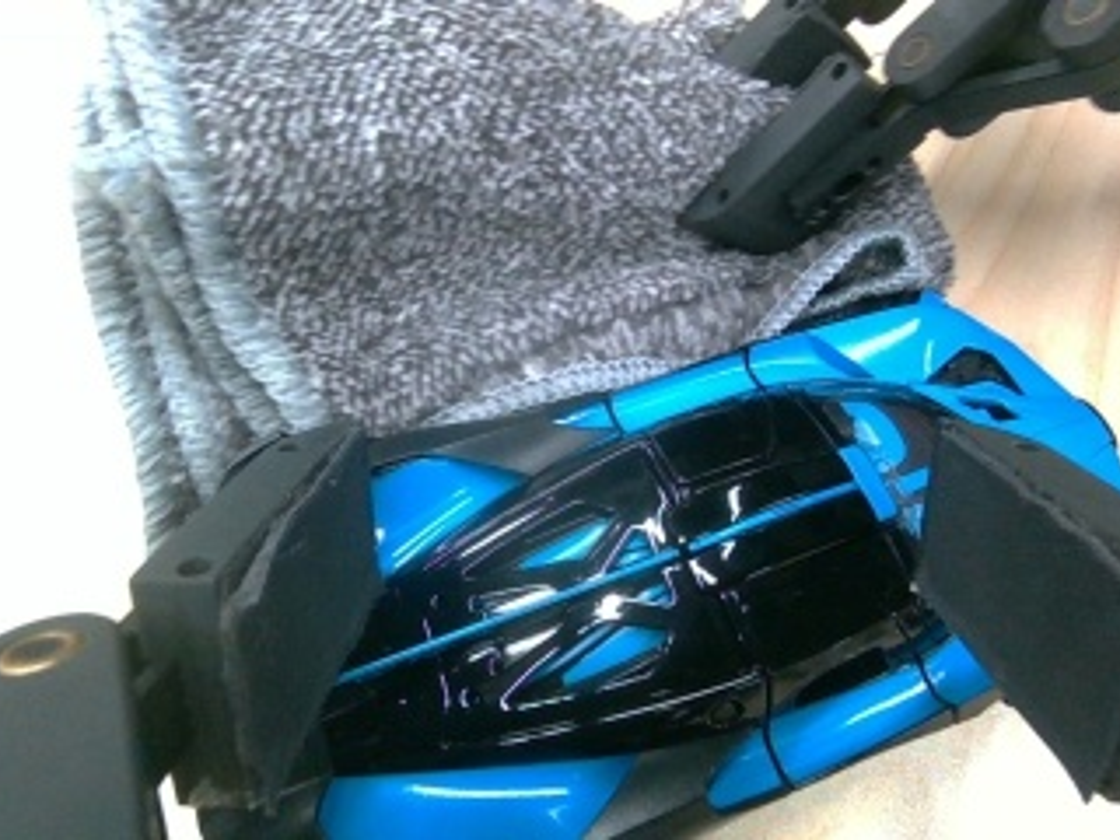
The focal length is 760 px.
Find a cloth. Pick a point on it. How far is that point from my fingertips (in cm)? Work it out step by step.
Where the fingertips would meet: at (639, 470), depth: about 11.4 cm
Cloth: at (390, 176), depth: about 11.8 cm
Forward = object depth - fingertip depth = 11.8 - 11.4 = 0.4 cm
Right of the fingertips: about -3.8 cm
Down from the fingertips: about -4.5 cm
Distance = sqrt(forward^2 + right^2 + down^2) = sqrt(0.4^2 + (-3.8)^2 + (-4.5)^2) = 5.9 cm
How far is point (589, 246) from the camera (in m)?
0.136
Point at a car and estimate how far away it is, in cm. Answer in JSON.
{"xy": [652, 642], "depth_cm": 9.4}
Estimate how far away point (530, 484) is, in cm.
10.4
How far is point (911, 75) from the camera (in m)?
0.115
